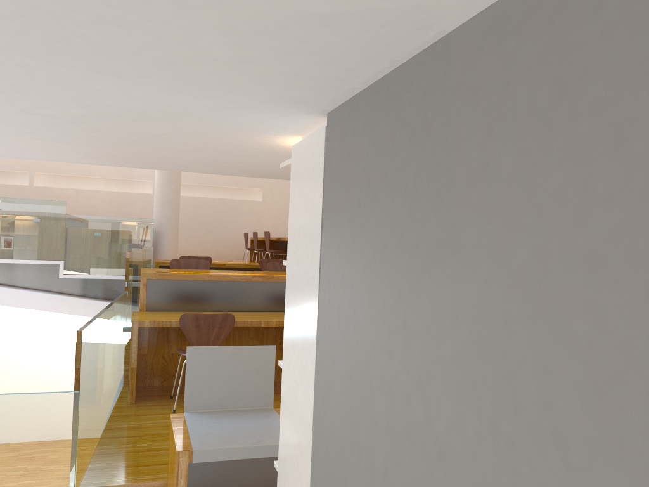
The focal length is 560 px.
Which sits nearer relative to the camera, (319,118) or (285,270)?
(319,118)

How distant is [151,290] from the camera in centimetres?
461

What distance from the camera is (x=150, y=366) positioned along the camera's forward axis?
4.57m

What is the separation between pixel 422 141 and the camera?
0.94 m

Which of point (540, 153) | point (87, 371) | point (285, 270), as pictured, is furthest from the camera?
point (285, 270)

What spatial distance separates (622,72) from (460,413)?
1.60 ft

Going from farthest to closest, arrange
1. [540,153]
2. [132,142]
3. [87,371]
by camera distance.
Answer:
[87,371] > [132,142] > [540,153]

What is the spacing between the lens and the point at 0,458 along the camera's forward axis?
2476mm

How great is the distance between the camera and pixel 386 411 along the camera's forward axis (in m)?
1.03

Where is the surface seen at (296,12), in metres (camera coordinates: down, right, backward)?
(-0.34, -0.04, -0.83)

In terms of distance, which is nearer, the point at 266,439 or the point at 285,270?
the point at 266,439

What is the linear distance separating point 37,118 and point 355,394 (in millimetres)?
1247

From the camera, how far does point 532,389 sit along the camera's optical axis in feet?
2.16

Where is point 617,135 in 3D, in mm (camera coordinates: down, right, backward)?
(-107, 289, -554)

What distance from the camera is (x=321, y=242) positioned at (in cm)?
147

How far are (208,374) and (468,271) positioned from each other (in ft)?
7.52

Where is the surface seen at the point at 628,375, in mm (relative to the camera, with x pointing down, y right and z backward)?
(125, 287, -531)

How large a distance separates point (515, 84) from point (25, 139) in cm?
190

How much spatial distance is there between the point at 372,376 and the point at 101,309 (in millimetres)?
6963

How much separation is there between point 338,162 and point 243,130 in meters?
0.49

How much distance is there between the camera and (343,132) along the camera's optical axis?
133 centimetres

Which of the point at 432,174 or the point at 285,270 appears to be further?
the point at 285,270

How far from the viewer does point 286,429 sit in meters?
1.71
